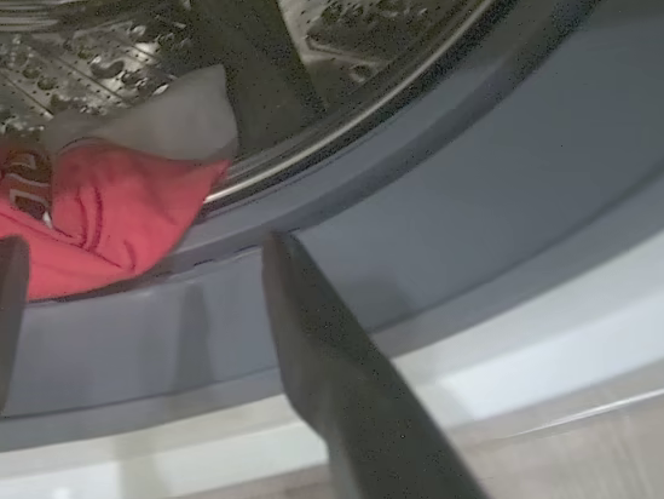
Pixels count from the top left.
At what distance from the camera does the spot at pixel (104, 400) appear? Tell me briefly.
Close to 8.6 inches.
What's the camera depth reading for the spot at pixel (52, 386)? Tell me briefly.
Estimated at 8.5 inches.
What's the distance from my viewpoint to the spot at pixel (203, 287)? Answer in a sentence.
That's 8.8 inches.
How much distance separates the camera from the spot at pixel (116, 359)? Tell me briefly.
Somewhere near 8.6 inches.
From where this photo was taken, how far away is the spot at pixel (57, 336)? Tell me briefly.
Looks like 8.6 inches.
